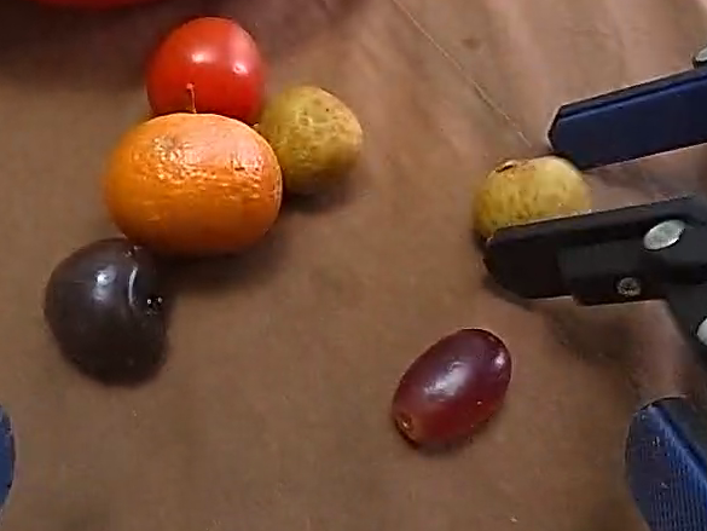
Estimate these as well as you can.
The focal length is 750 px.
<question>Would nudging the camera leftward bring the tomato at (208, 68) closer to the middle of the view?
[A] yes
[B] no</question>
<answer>A</answer>
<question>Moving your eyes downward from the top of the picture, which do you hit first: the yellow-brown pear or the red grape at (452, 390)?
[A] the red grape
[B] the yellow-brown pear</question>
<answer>B</answer>
